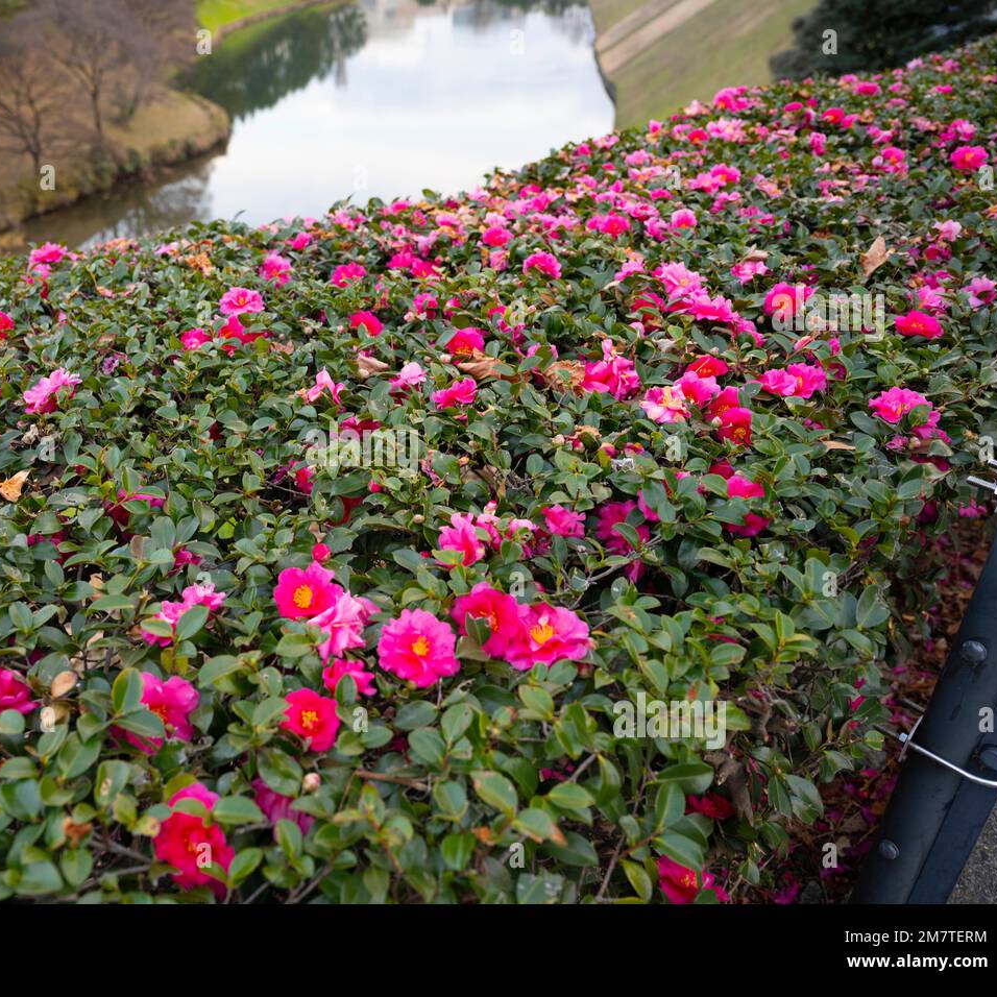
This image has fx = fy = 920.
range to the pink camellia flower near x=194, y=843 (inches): 22.8
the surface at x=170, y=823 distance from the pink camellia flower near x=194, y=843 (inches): 0.8
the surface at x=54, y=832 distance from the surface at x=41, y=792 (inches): 1.2
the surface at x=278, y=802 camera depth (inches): 24.3
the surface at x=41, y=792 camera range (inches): 23.6
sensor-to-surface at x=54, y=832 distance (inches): 22.9
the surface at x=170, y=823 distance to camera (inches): 23.1
